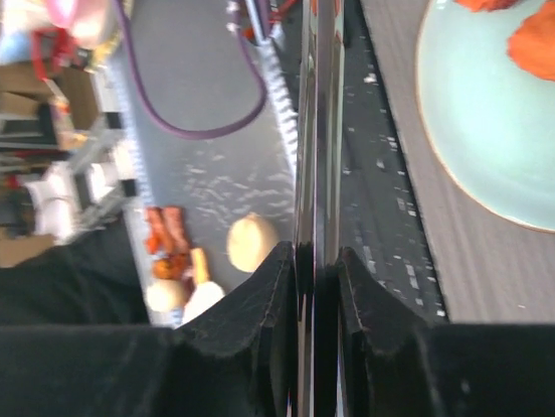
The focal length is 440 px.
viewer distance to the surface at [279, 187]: 45.7 centimetres
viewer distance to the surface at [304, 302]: 10.8 centimetres
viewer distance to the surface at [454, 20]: 27.2 centimetres
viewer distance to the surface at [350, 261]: 12.2 centimetres
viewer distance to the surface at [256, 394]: 6.4 centimetres
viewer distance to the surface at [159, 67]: 62.6 centimetres
